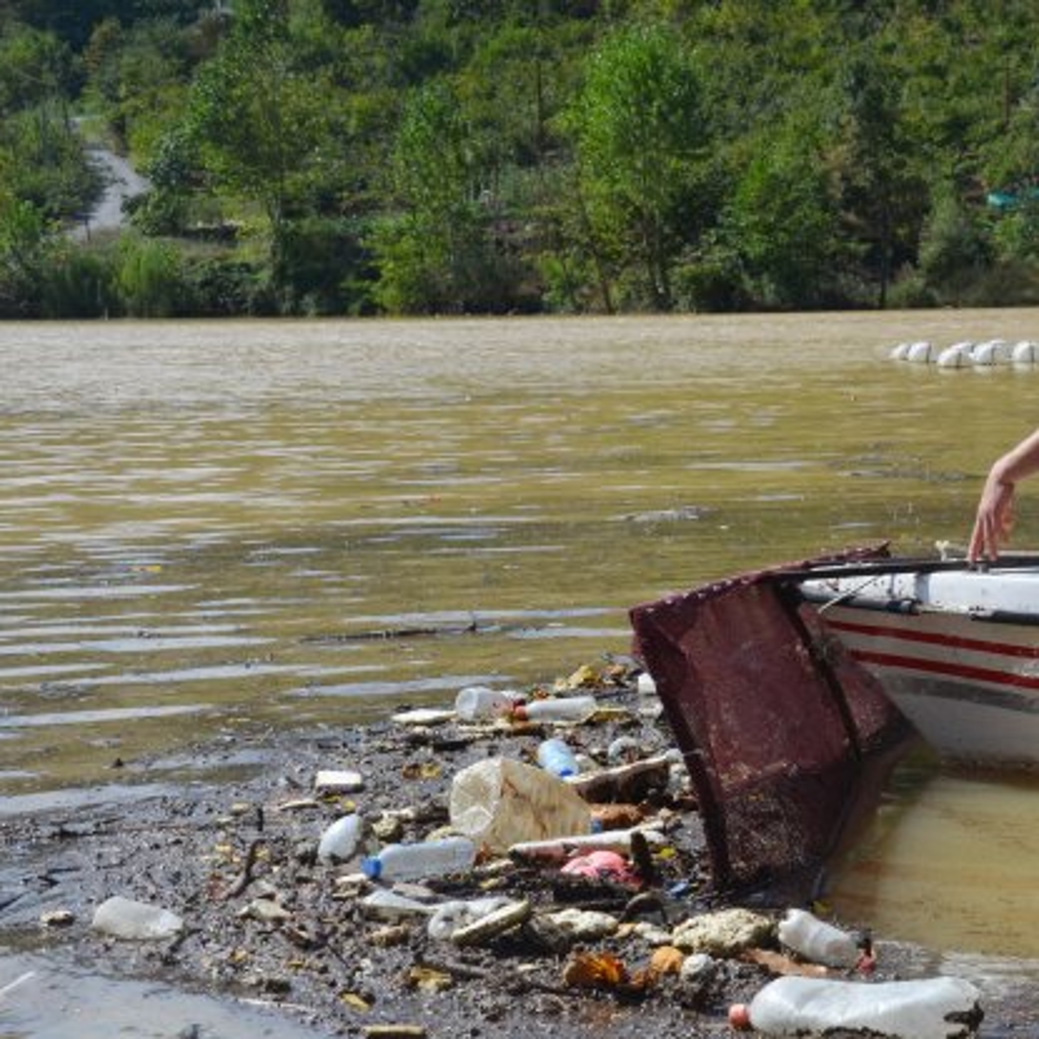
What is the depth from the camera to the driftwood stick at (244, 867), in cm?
599.6
